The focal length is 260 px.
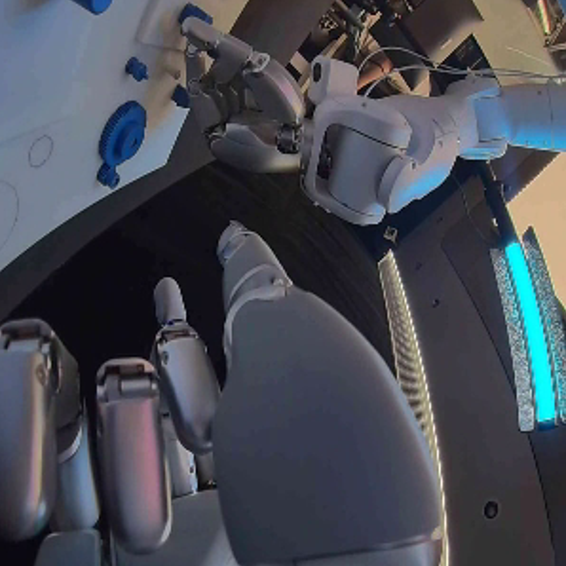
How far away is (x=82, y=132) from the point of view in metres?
0.17

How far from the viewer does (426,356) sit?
5.604 ft

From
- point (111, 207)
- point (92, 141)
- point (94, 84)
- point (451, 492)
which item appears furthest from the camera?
point (451, 492)

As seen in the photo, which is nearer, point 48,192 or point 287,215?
point 48,192

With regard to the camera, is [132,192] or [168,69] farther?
[132,192]

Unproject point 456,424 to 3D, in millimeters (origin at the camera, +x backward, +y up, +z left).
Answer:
(-1238, -604, -1050)

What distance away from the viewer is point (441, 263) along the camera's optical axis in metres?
2.07

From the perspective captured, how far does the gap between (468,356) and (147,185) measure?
183.4cm

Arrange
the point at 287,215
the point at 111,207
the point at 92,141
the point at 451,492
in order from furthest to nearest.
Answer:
the point at 287,215 → the point at 451,492 → the point at 111,207 → the point at 92,141

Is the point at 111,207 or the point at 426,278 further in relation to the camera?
the point at 426,278

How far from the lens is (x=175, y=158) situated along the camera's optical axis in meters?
0.43

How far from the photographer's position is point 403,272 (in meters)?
2.45

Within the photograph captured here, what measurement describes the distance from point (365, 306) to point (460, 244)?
3.193 ft

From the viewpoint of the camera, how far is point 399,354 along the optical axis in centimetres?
194.2

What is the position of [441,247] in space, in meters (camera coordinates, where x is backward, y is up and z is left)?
(-2.169, 0.301, -1.461)

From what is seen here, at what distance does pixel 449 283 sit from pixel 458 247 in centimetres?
31.7

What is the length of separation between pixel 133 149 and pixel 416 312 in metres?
2.23

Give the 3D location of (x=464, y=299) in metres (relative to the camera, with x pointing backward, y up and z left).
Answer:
(-1.682, -0.043, -1.353)

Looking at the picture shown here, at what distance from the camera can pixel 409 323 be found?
2.05 m

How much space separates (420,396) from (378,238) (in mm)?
1473

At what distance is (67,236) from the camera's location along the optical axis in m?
0.24

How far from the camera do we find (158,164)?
0.36 meters

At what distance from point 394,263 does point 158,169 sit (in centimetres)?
260.4
